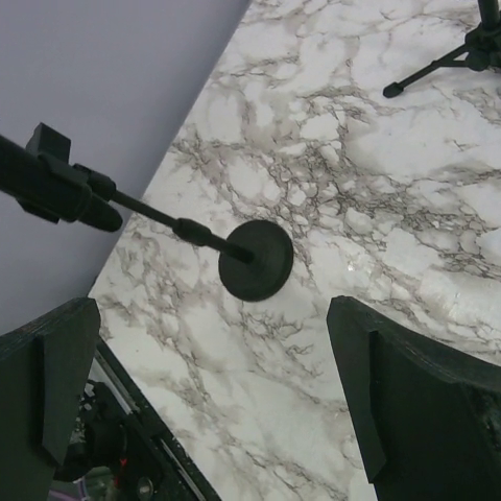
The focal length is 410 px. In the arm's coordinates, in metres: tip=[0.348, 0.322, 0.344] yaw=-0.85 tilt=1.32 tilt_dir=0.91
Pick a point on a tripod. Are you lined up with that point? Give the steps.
Tripod: at (487, 47)
Where the gripper would land if lowered vertically: (422, 373)
Gap right in the image ≈ 0.124 m
Gap up in the image ≈ 0.276 m
Image right, in the arm's axes = (cos(yaw), sin(yaw)) = (cos(-0.85), sin(-0.85)) = (0.660, -0.751)
Image up, in the arm's axes = (-sin(yaw), cos(yaw)) = (0.751, 0.660)
Move = gap right × image right + gap up × image up = 0.124 × (0.660, -0.751) + 0.276 × (0.751, 0.660) = (0.289, 0.089) m
Goal = tip + move = (0.348, 0.322) + (0.289, 0.089) = (0.637, 0.411) m
Distance to move = √(0.289² + 0.089²) = 0.302 m
Lined up (within 0.02 m)? 0.302 ≥ 0.02, so no
